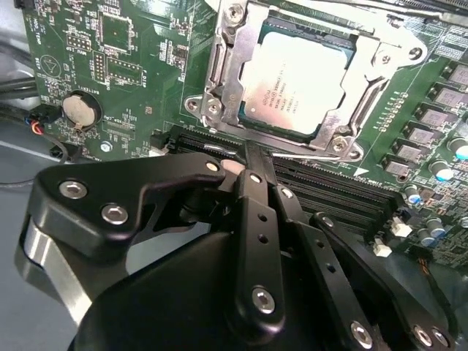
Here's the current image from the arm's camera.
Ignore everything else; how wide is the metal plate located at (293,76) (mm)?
50

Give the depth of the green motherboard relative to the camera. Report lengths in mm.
153

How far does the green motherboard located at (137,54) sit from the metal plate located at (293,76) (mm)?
83

